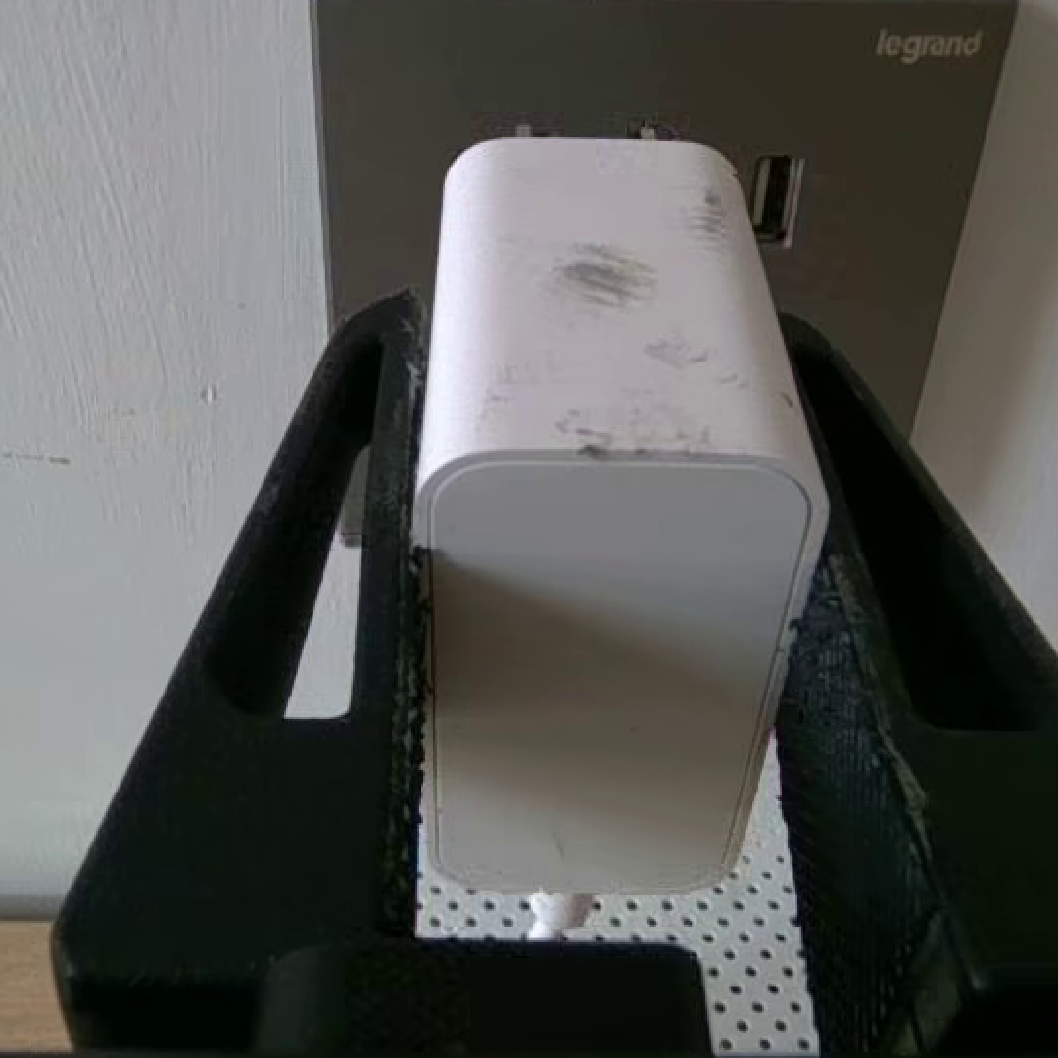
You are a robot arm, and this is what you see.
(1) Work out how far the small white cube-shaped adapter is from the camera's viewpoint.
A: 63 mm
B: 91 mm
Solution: B
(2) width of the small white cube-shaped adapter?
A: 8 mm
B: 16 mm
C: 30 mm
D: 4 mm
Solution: C
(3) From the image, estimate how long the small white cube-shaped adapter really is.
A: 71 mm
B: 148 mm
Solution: A
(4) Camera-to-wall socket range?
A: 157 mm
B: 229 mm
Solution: A
